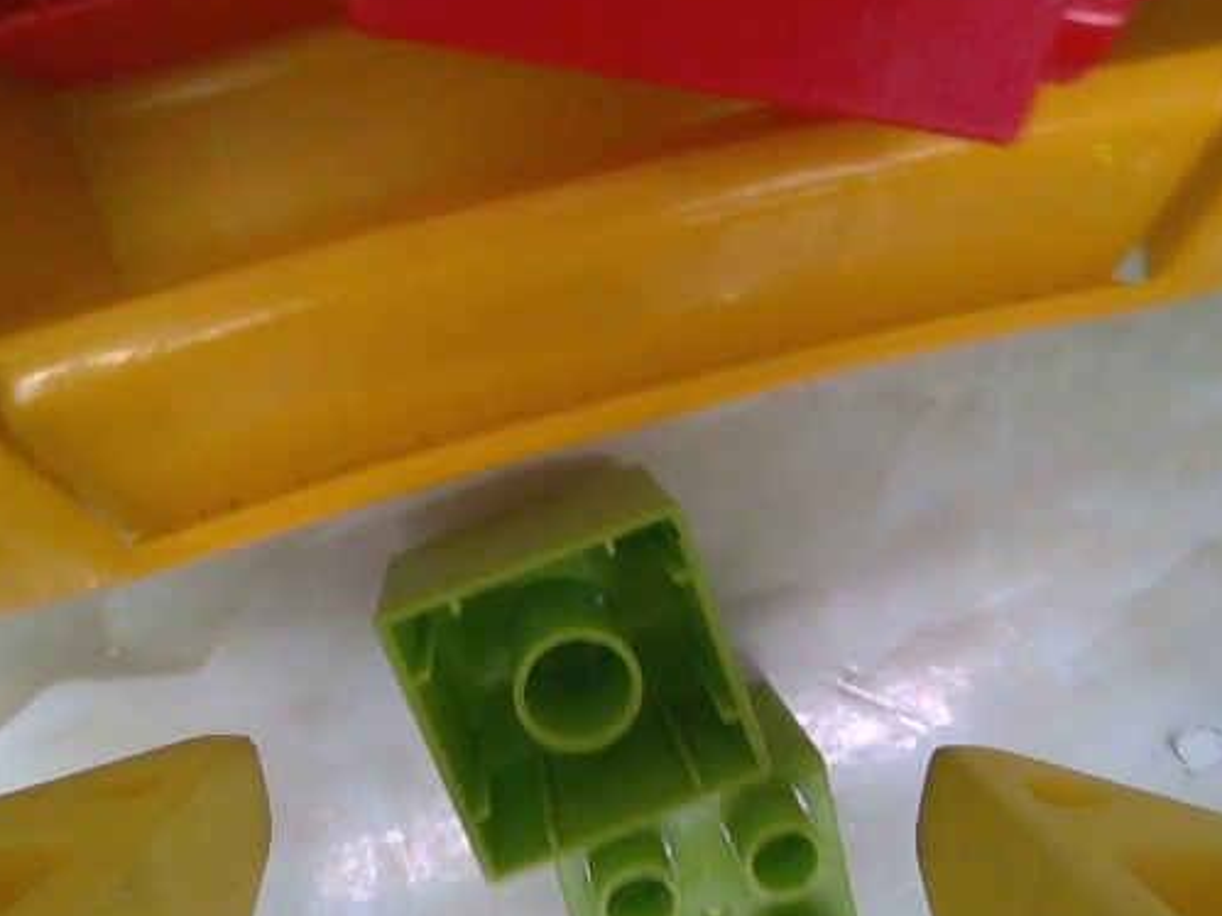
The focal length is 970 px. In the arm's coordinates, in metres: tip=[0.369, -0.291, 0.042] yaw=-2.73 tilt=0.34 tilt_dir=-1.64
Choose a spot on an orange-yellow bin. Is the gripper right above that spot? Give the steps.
Orange-yellow bin: at (628, 309)
Going straight down, the gripper lands at: (584, 760)
Gap right in the image ~ 0.000 m
Gap up in the image ~ 0.047 m
Image right, in the arm's axes = (cos(yaw), sin(yaw)) = (cos(-2.73), sin(-2.73)) = (-0.916, -0.400)
Image up, in the arm's axes = (-sin(yaw), cos(yaw)) = (0.400, -0.916)
Move = gap right * image right + gap up * image up = 0.000 * (-0.916, -0.400) + 0.047 * (0.400, -0.916) = (0.019, -0.043) m
New position = tip + move = (0.369, -0.291) + (0.019, -0.043) = (0.388, -0.334) m
Length of the move = sqrt(0.019**2 + (-0.043)**2) = 0.047 m
Lined up (within 0.02 m)? 0.047 >= 0.02, so no
